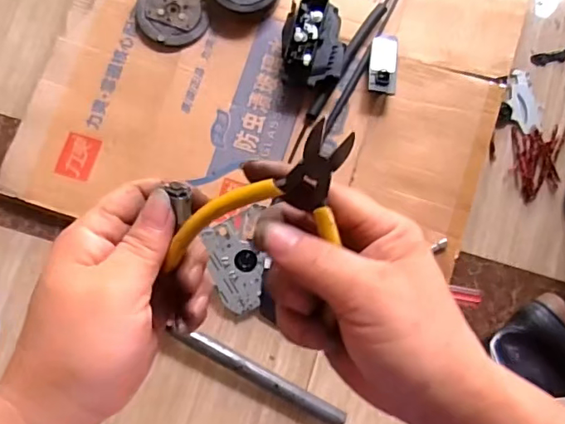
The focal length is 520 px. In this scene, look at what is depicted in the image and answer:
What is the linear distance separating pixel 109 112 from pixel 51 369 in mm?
589

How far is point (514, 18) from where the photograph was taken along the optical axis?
747mm

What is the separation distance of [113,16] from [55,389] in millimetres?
674

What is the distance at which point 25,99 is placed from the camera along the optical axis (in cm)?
78.4

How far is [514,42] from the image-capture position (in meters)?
0.74

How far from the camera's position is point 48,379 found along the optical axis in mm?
226

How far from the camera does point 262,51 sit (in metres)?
0.78

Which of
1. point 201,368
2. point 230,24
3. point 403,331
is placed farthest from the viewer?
point 230,24

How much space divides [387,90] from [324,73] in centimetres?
9.1

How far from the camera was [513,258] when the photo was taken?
2.440ft

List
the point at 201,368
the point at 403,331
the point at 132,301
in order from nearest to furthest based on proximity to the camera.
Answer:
the point at 403,331, the point at 132,301, the point at 201,368

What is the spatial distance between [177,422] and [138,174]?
343 mm

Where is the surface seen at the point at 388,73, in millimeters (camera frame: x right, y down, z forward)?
(147, -191, 723)

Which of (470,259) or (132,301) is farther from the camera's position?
(470,259)

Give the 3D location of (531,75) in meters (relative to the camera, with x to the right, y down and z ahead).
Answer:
(0.374, -0.205, 0.778)

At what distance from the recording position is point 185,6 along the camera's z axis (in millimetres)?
773

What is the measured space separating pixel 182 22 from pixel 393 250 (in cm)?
63.3

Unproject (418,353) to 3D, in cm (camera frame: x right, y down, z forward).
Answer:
(5.8, 6.0, 21.9)

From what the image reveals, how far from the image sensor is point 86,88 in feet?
2.50

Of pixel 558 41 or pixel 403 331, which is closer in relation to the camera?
pixel 403 331

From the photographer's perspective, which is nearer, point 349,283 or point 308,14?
point 349,283

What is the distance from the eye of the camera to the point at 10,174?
726 millimetres

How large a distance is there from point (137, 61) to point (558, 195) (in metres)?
0.64
